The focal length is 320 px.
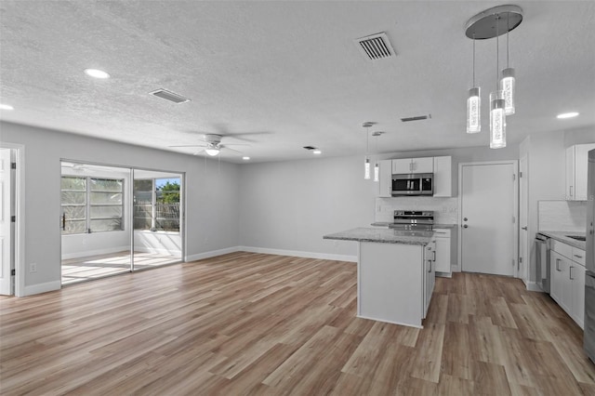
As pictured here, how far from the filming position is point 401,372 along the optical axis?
2.51m

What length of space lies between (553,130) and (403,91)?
10.3 feet

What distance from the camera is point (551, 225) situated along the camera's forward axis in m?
4.64

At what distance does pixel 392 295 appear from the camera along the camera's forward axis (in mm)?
3551

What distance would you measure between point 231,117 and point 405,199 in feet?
13.6

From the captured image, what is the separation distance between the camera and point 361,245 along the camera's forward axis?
3711mm

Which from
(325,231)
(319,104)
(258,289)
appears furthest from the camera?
(325,231)

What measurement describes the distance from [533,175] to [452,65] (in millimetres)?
3359

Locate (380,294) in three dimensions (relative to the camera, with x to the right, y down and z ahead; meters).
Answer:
(0.95, 1.09, 3.62)

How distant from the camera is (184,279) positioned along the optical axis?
5.51 metres

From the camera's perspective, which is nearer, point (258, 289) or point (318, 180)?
point (258, 289)

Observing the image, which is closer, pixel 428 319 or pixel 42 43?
pixel 42 43

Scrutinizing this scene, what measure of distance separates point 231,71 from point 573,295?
424 cm

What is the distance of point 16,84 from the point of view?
9.40ft

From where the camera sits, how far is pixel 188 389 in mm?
2275

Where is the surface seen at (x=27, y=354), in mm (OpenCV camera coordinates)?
(-2357, 1367, 2775)

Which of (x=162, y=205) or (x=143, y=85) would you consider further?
(x=162, y=205)

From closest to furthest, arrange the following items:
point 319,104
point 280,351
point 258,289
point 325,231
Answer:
point 280,351 < point 319,104 < point 258,289 < point 325,231

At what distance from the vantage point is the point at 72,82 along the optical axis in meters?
2.82

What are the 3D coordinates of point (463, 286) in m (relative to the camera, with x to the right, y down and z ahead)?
(2.64, 1.41, 5.06)

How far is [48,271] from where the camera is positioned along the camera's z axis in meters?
4.76

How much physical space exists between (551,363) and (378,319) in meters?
1.53

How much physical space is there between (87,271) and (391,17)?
6.78 m
